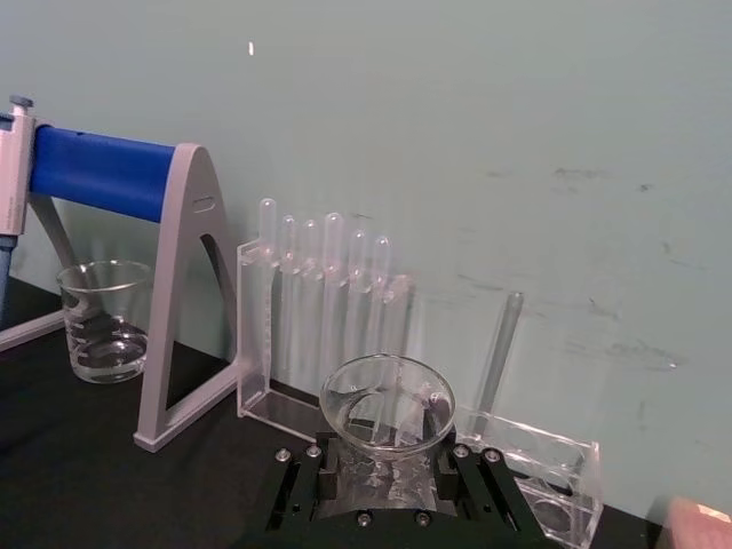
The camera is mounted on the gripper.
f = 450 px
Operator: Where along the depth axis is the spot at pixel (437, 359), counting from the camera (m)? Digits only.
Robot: 0.440
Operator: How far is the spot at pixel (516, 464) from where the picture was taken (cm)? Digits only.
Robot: 41.9
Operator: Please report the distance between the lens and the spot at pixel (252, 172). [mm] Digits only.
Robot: 468
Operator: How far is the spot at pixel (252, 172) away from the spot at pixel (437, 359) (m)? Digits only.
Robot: 0.269
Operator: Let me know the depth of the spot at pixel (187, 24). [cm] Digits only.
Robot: 45.0
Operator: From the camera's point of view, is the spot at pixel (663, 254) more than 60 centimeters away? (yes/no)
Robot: no
